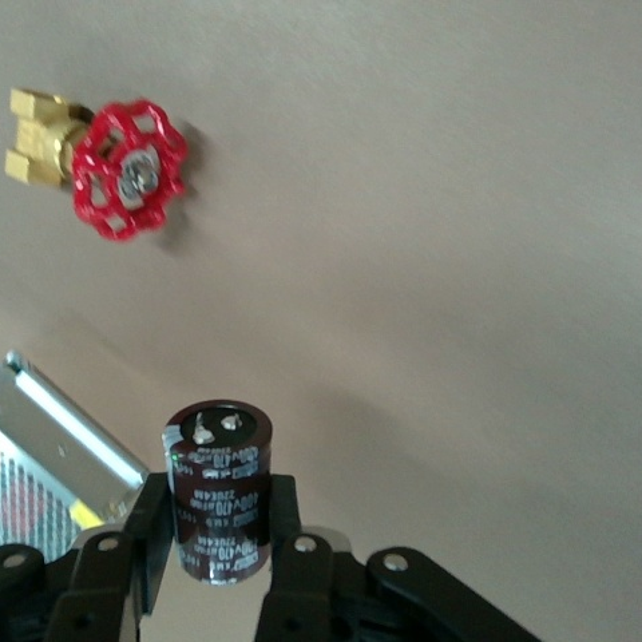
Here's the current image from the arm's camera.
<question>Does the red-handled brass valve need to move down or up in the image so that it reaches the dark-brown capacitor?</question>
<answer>down</answer>
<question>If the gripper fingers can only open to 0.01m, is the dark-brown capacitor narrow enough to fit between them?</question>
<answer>no</answer>
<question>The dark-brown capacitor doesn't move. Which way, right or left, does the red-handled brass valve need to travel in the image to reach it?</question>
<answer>right</answer>
